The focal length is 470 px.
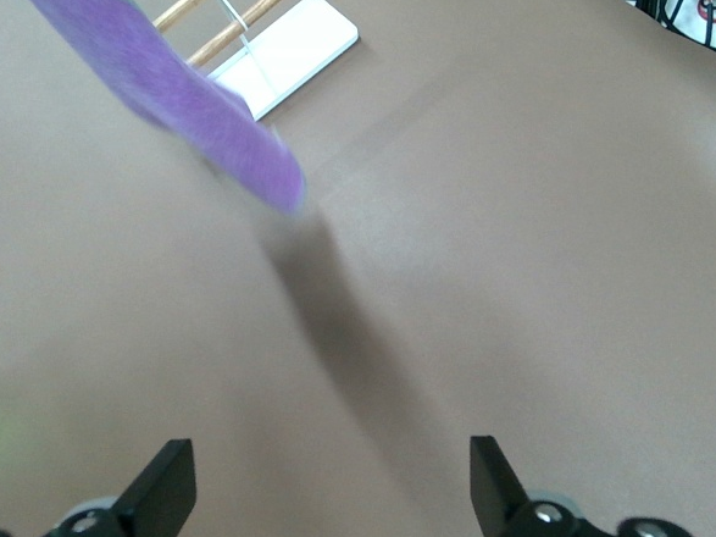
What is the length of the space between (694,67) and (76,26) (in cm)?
55.4

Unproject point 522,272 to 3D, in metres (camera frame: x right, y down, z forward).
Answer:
(0.158, 0.004, 0.448)

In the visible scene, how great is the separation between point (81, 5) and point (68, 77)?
0.51 metres

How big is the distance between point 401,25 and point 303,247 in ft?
1.02

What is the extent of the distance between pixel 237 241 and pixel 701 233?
46.5 centimetres

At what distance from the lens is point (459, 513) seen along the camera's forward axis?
1.296 ft

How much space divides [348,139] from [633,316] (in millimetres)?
347

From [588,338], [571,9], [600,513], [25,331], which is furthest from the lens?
[25,331]

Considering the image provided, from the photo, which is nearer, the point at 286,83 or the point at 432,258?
the point at 432,258

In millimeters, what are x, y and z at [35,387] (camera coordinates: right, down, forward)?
(-367, 136, 538)

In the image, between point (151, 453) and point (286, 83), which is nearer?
point (151, 453)

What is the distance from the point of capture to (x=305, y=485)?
1.418ft

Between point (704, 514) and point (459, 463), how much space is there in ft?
0.61

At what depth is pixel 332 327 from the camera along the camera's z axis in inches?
18.75

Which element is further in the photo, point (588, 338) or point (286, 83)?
point (286, 83)

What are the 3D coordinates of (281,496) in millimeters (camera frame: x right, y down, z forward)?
(-71, 210, 434)

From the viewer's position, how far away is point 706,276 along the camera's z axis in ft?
1.34

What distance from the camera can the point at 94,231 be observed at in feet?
1.95

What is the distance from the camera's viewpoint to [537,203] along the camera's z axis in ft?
1.53

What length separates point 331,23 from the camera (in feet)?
1.98

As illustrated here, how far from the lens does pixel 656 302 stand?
1.350 ft

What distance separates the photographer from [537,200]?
468 millimetres

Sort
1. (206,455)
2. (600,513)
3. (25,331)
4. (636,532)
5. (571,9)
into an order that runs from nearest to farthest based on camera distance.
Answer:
(636,532)
(600,513)
(206,455)
(571,9)
(25,331)
